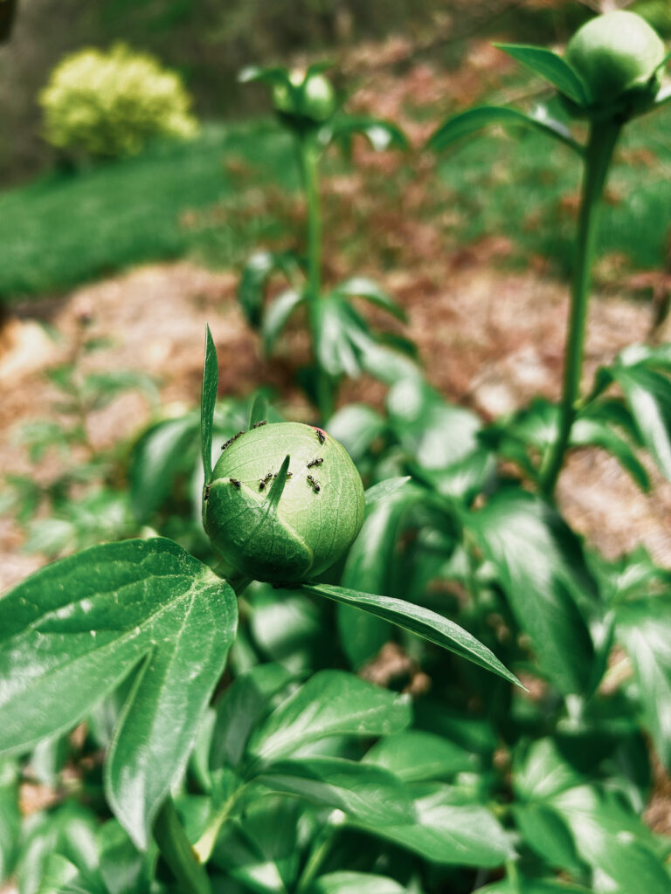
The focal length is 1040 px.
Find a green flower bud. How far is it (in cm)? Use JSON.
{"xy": [296, 512], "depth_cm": 21.9}
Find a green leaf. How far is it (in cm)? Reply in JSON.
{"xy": [418, 625], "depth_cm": 20.4}
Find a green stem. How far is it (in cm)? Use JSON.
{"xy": [581, 290], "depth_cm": 31.8}
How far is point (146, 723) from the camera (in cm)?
19.6
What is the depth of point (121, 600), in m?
0.20
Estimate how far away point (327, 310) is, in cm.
42.9
